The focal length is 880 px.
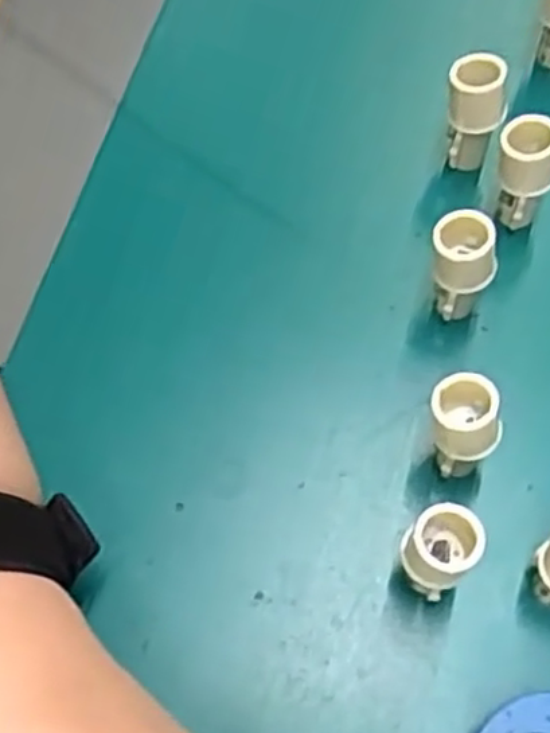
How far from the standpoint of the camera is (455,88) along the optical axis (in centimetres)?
30.5

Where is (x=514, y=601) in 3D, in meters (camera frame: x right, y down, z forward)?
(0.074, 0.073, 0.269)

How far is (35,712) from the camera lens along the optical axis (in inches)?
7.61

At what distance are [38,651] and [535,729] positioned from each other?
0.131m

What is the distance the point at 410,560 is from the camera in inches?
9.66

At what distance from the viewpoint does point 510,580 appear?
0.891ft

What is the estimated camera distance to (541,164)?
29.5cm

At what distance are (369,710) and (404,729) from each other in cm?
1.1

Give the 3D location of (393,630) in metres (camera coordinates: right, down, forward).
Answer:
(0.036, 0.081, 0.267)

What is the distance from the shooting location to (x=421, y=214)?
1.124 ft

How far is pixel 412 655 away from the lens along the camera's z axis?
0.263m

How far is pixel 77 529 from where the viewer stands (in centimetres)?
24.7

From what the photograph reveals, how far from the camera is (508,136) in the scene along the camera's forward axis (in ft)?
0.960

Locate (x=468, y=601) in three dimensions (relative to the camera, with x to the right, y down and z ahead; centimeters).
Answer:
(6.0, 7.3, 27.1)

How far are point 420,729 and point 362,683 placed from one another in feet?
0.068
